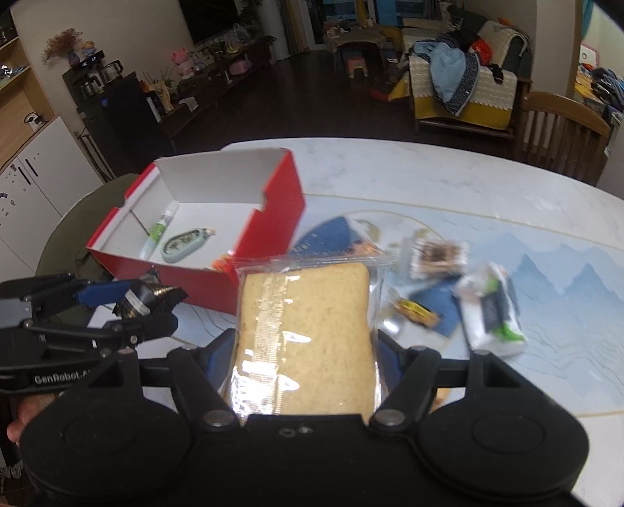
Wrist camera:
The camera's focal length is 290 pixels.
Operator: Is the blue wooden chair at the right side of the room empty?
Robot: The wooden chair on the right is brown, not blue, and nobody is sitting on it.
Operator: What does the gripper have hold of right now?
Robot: It is holding a slice of bread in a clear plastic wrapper.
Operator: Work out how far the white table near 429,176 is from the small yellow sweet near 413,310. Roughly is fine.
Robot: 27cm
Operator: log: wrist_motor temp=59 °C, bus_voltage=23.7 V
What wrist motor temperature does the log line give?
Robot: 59 °C
Operator: What depth would a depth sensor at the camera report for the blue mat near 335,234? Roughly is fine.
Robot: 42cm
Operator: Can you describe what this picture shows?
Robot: A black gripper holds a packaged slice of bread above a white table with an open red and white box and several small packets, with a living room behind it.
